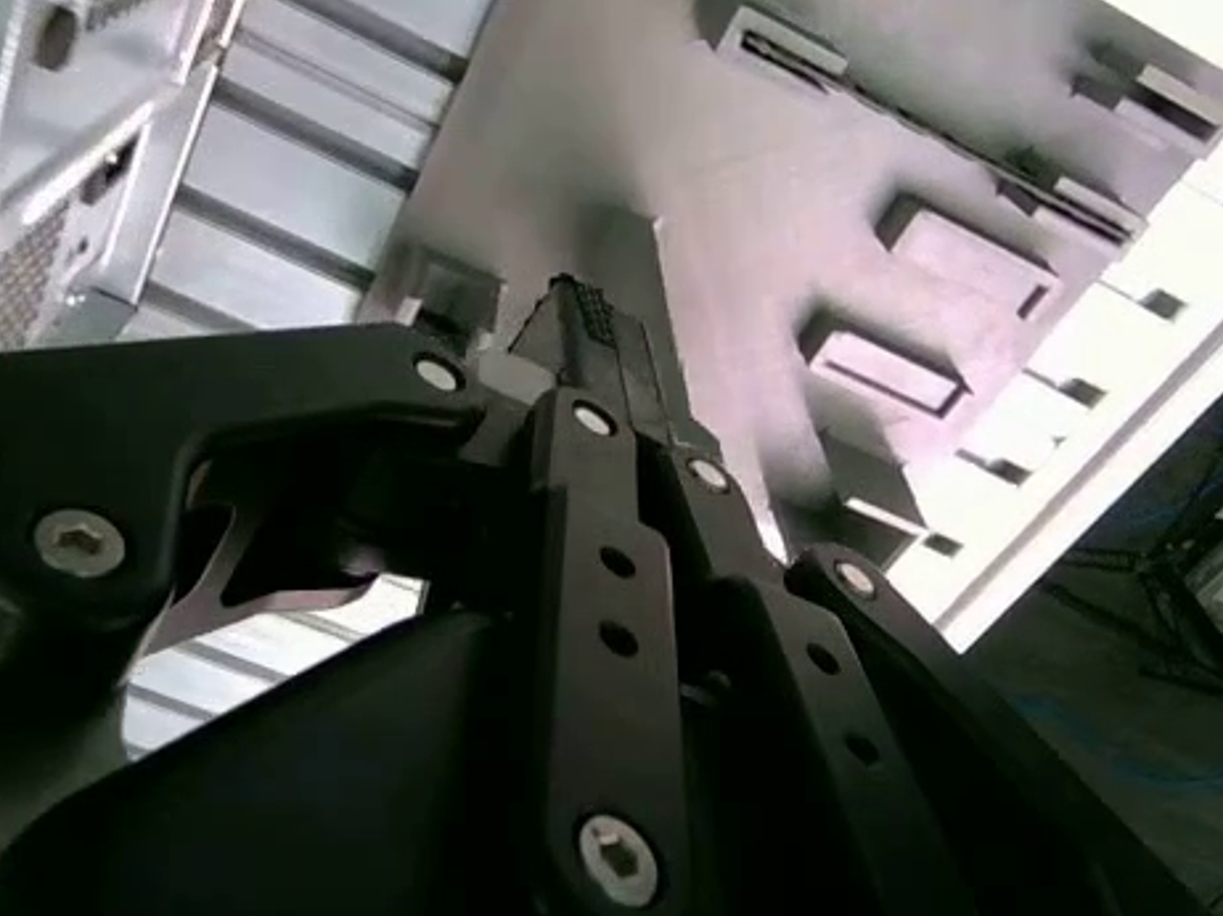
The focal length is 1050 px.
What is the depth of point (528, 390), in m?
0.14
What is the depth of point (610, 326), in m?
0.16
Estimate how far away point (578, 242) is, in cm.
34.8
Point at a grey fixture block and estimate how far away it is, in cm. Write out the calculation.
Location: (845, 356)
Edge pixels: (805, 337), (957, 406)
Span in pixels = sqrt((957 - 805)^2 + (406 - 337)^2) = 167 px
Real span ≈ 6.0 cm
Depth = focal length * real span / span in pixels = 1050 * 6.0 / 167 = 37.7 cm
